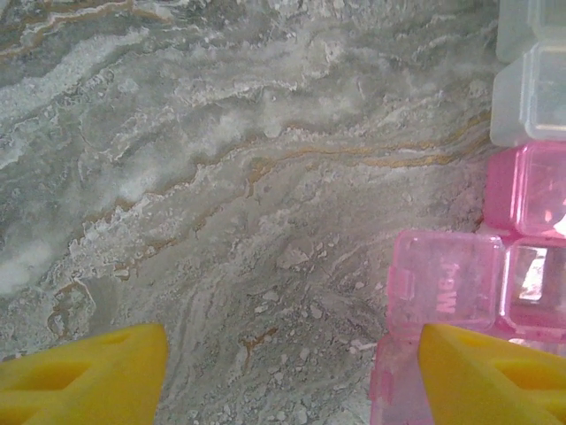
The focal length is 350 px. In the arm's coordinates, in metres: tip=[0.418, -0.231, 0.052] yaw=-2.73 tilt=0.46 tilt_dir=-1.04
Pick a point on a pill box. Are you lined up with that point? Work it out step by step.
Pill box: at (530, 220)
Spot straight below the gripper: (298, 311)
Offset right in the picture ≈ 0.070 m
Offset up in the picture ≈ 0.033 m
Picture right, in the arm's axes = (cos(yaw), sin(yaw)) = (cos(-2.73), sin(-2.73)) = (-0.916, -0.400)
Picture up, in the arm's axes = (-sin(yaw), cos(yaw)) = (0.400, -0.916)
Move = offset right × picture right + offset up × picture up = 0.070 × (-0.916, -0.400) + 0.033 × (0.400, -0.916) = (-0.051, -0.058) m
New position = tip + move = (0.418, -0.231) + (-0.051, -0.058) = (0.367, -0.289) m
Length of the move = √((-0.051)² + (-0.058)²) = 0.077 m
Lined up (within 0.02 m)? 0.077 ≥ 0.02, so no
